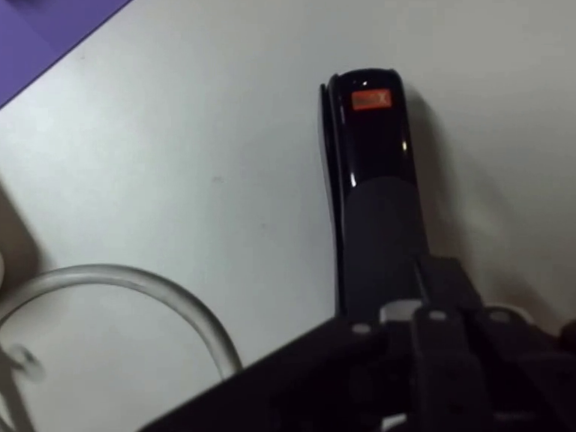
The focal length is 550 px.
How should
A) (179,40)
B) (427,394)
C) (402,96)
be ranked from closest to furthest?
(427,394), (402,96), (179,40)

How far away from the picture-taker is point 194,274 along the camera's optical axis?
10.25 inches

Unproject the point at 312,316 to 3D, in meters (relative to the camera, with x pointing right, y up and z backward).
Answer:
(0.012, -0.048, -0.260)

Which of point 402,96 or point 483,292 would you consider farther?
point 483,292

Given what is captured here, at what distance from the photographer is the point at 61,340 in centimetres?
26.3

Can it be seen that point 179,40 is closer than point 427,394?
No

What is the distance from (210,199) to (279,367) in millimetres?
161

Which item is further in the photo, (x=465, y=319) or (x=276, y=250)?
(x=276, y=250)

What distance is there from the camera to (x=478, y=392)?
9.0 cm

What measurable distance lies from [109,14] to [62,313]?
0.449 feet

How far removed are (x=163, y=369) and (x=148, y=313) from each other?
27 millimetres

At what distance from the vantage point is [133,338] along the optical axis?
26.2 cm

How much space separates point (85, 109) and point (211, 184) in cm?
6.4

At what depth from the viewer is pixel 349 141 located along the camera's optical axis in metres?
0.207

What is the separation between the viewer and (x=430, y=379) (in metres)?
0.094

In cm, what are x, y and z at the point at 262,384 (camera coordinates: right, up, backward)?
(-0.5, -3.1, -10.1)

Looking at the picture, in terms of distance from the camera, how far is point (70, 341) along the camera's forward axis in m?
0.263

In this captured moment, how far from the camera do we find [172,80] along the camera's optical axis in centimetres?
25.7

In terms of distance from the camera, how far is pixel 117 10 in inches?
10.10

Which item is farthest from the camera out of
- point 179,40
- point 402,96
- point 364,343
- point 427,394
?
point 179,40

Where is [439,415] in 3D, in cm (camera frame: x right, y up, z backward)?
(2.4, -3.1, -8.4)

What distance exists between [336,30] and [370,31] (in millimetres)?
16

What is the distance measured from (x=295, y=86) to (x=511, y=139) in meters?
0.105
